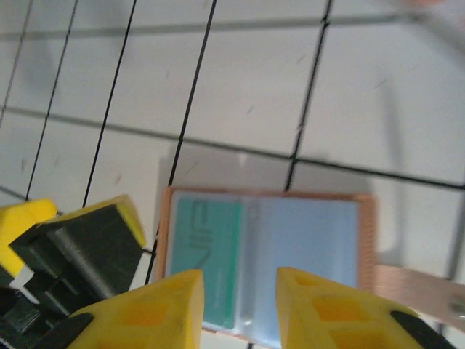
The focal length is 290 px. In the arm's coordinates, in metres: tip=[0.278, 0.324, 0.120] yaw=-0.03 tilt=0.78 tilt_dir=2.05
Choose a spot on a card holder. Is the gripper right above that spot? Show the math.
Card holder: at (305, 240)
Where the gripper would land: (308, 258)
Offset right in the image ≈ -0.001 m
Offset up in the image ≈ 0.011 m
Image right, in the arm's axes = (cos(yaw), sin(yaw)) = (cos(-0.03), sin(-0.03)) = (1.000, -0.030)
Image up, in the arm's axes = (-sin(yaw), cos(yaw)) = (0.030, 1.000)
Move = offset right × image right + offset up × image up = -0.001 × (1.000, -0.030) + 0.011 × (0.030, 1.000) = (-0.001, 0.011) m
Goal = tip + move = (0.278, 0.324) + (-0.001, 0.011) = (0.277, 0.335) m
Distance to move = √((-0.001)² + 0.011²) = 0.011 m
Lined up (within 0.02 m)? 0.011 < 0.02, so yes
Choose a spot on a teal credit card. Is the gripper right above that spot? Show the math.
Teal credit card: at (203, 243)
Where the gripper would land: (308, 258)
Offset right in the image ≈ -0.073 m
Offset up in the image ≈ 0.010 m
Image right, in the arm's axes = (cos(yaw), sin(yaw)) = (cos(-0.03), sin(-0.03)) = (1.000, -0.030)
Image up, in the arm's axes = (-sin(yaw), cos(yaw)) = (0.030, 1.000)
Move = offset right × image right + offset up × image up = -0.073 × (1.000, -0.030) + 0.010 × (0.030, 1.000) = (-0.073, 0.012) m
Goal = tip + move = (0.278, 0.324) + (-0.073, 0.012) = (0.205, 0.336) m
Distance to move = √((-0.073)² + 0.012²) = 0.074 m
Lined up (within 0.02 m)? 0.074 ≥ 0.02, so no
